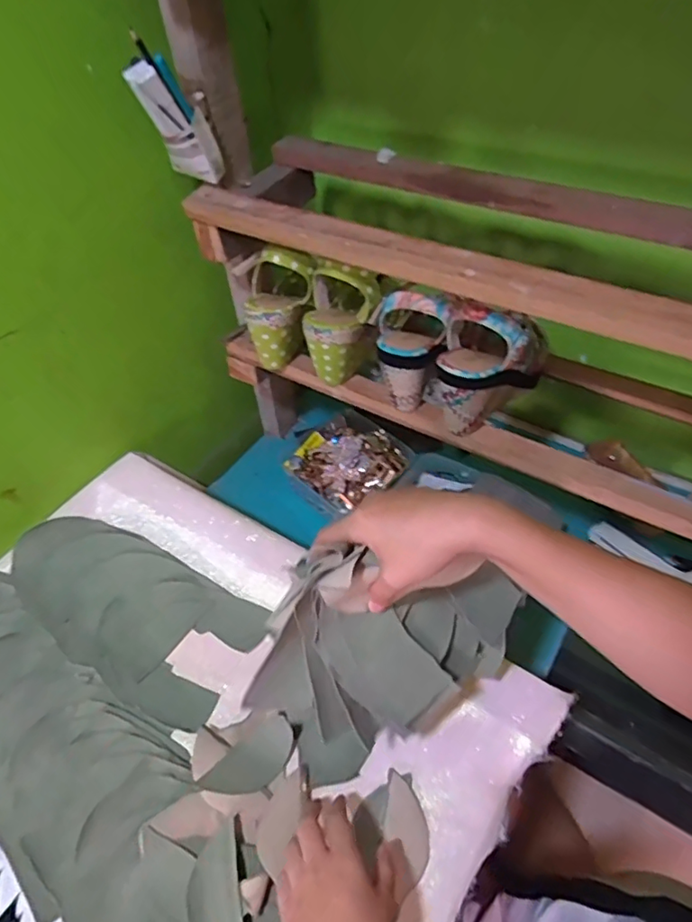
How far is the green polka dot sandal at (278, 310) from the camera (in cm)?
68.4
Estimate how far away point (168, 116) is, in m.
0.57
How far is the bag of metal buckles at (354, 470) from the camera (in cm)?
85.8
